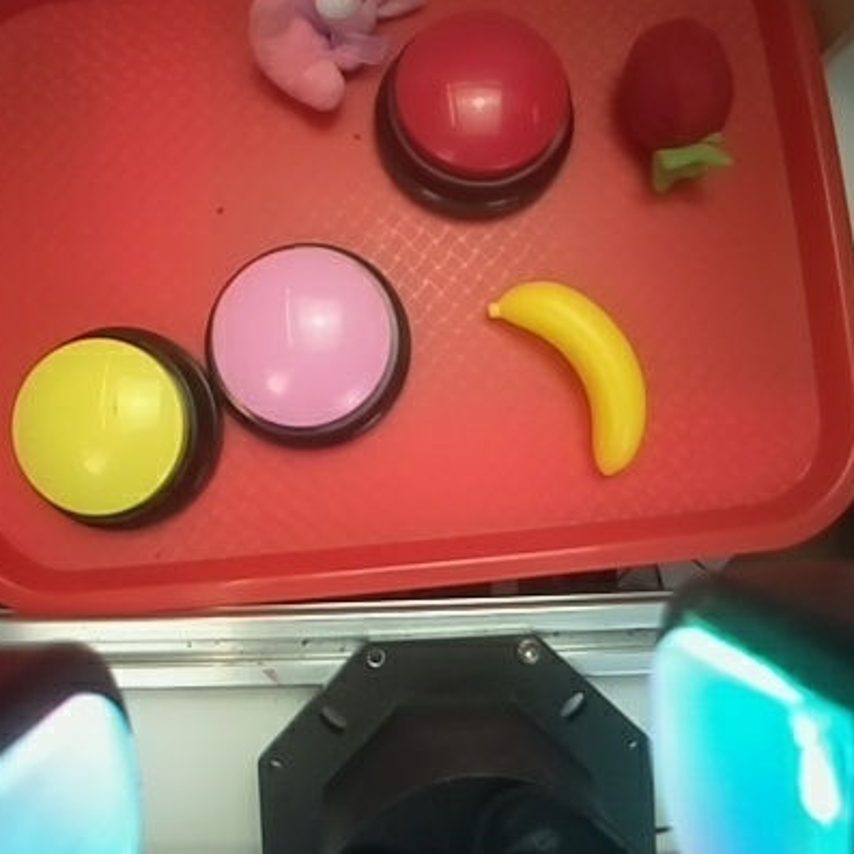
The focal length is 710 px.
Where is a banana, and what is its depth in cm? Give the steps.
Position in the image: (584, 366)
Edge pixels: (528, 284), (640, 445)
Size in the image = √((640 - 528)² + (445 - 284)²) = 196 px
True size ≈ 8.4 cm
Distance from the camera = focal length · true size / size in the image = 710 · 8.4 / 196 = 30.4 cm
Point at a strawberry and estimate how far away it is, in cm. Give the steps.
Position in the image: (674, 100)
Edge pixels: (649, 31), (706, 168)
Size in the image = √((706 - 649)² + (168 - 31)²) = 148 px
True size ≈ 6.3 cm
Distance from the camera = focal length · true size / size in the image = 710 · 6.3 / 148 = 30.2 cm
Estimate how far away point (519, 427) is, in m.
0.315
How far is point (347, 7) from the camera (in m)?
0.289
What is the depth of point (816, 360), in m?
0.319
